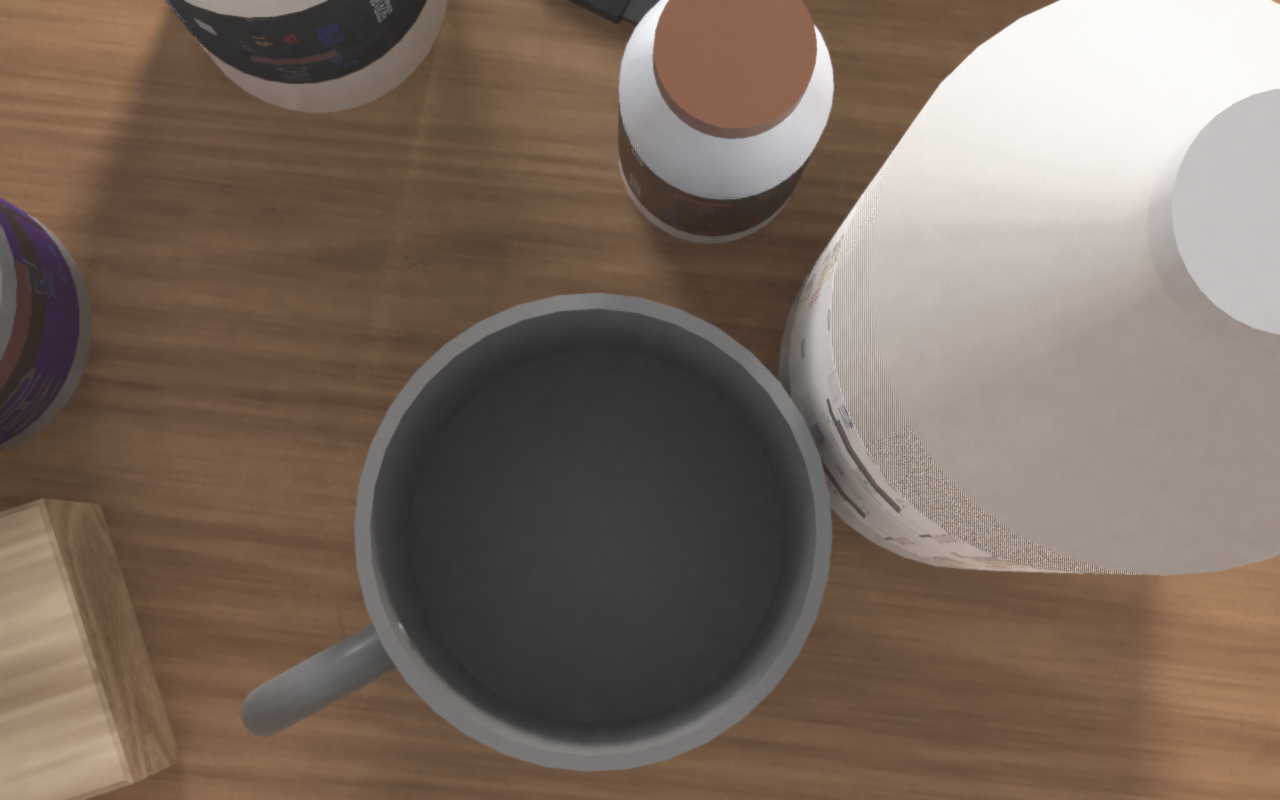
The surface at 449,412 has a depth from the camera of 627 millimetres.
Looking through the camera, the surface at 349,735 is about 644 millimetres away.
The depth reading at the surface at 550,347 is 621 millimetres.
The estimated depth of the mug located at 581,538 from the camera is 643 millimetres.
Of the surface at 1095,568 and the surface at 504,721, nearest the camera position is the surface at 1095,568.
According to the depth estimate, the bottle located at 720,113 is 518 millimetres from the camera.
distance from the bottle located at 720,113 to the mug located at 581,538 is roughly 153 millimetres
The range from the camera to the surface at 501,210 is 651 millimetres.
